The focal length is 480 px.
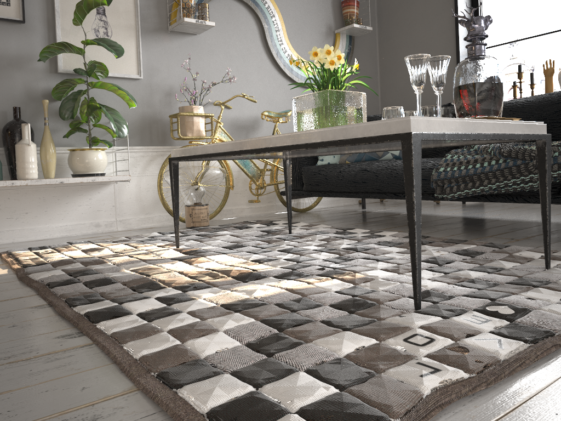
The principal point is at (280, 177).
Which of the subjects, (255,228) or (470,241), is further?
(255,228)

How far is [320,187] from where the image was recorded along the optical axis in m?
3.35

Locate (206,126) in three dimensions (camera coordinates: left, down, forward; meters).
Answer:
(0.59, -0.41, 3.90)

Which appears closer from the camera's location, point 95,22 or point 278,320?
point 278,320

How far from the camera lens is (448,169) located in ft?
8.26

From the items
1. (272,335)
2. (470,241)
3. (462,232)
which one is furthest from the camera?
(462,232)

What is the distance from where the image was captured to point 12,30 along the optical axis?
308 cm

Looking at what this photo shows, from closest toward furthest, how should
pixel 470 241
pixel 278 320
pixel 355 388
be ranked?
pixel 355 388 < pixel 278 320 < pixel 470 241

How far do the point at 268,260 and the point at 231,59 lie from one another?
2.49m

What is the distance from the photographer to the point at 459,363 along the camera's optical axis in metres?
0.87

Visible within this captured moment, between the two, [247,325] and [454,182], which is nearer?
[247,325]

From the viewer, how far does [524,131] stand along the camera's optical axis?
5.04 feet

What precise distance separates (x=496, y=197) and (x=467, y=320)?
55.9 inches

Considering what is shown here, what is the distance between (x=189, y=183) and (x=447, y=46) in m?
2.76

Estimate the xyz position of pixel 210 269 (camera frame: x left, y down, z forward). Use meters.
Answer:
(0.26, 0.35, 1.83)

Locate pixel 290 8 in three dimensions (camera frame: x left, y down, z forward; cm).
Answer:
(-9, -154, 443)

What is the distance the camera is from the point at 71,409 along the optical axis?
818 millimetres

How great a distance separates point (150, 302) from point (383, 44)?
4303 mm

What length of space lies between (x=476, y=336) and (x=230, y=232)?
80.4 inches

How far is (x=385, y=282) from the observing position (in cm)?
151

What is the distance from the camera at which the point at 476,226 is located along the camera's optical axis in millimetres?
2855

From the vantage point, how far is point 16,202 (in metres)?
3.08

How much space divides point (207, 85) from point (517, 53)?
120 feet
